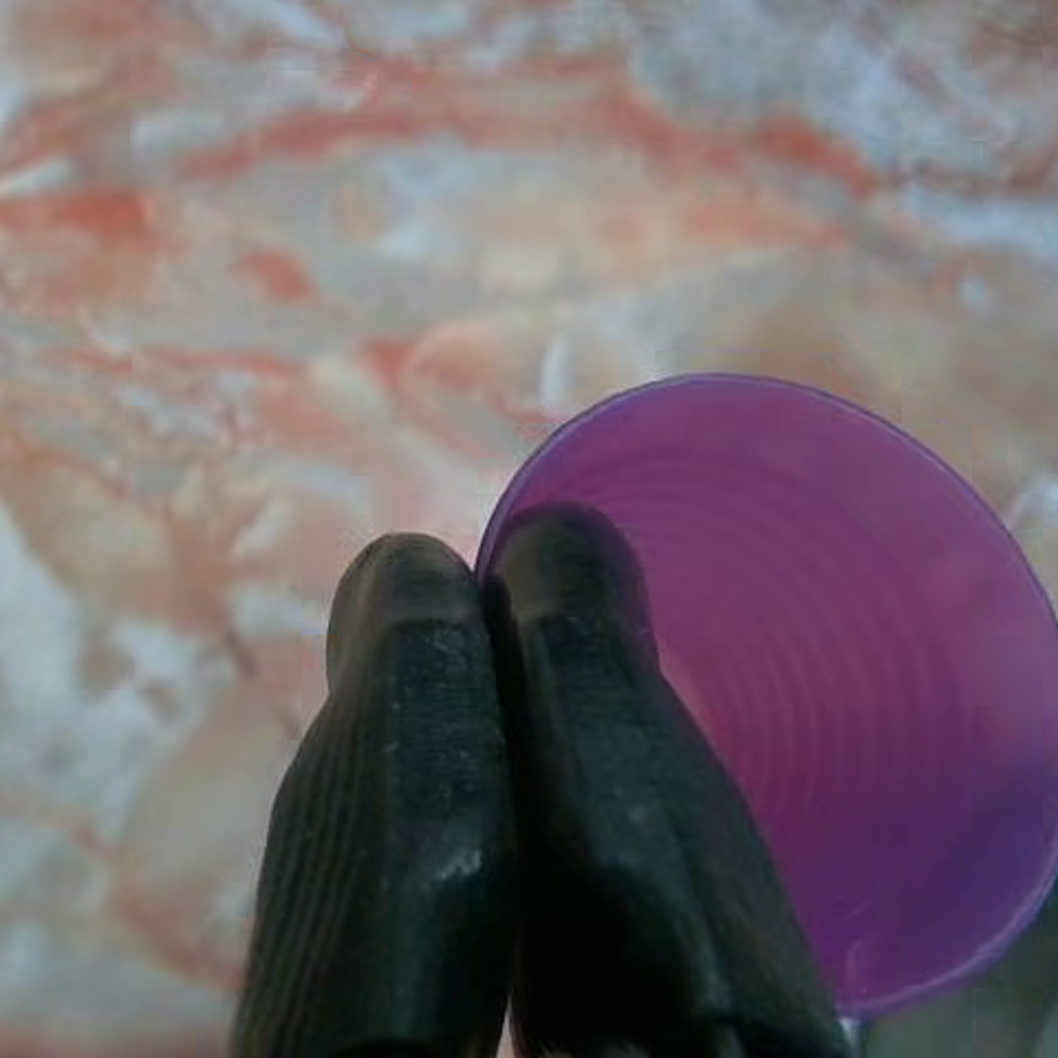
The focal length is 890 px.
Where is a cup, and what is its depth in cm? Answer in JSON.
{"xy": [849, 686], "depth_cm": 13.4}
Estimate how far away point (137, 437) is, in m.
0.238
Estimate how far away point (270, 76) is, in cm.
34.0
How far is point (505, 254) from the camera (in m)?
0.309
